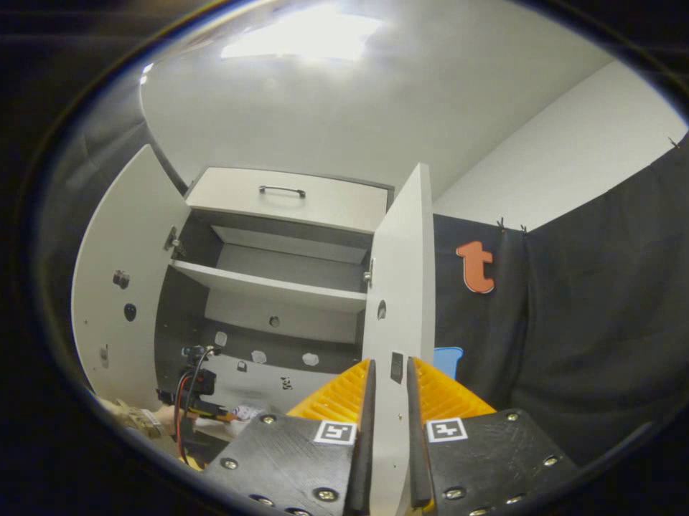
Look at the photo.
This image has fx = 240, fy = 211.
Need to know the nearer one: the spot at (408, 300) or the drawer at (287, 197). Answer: Pretty sure it's the spot at (408, 300).
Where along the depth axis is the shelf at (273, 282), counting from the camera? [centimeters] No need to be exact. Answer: That's 44 centimeters.
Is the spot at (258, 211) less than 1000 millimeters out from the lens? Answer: Yes.
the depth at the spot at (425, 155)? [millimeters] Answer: Somewhere near 1718 millimeters.
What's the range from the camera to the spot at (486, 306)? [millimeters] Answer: Roughly 749 millimeters.
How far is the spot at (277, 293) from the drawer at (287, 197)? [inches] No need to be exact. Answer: My estimate is 10 inches.
